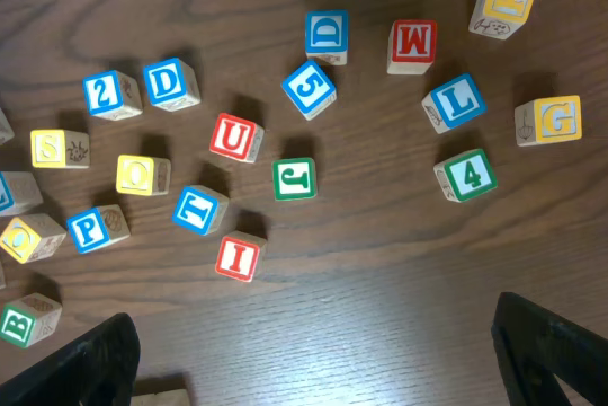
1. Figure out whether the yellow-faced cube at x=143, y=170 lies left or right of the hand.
left
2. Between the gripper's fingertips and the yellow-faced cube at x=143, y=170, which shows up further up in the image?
the yellow-faced cube at x=143, y=170
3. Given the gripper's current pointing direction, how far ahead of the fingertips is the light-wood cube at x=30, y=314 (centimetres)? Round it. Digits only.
16
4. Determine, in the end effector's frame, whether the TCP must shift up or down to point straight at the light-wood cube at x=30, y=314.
down
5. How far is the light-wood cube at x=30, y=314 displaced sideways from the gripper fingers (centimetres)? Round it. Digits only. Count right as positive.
-23
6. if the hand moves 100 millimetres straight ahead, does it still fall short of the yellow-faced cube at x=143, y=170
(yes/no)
yes
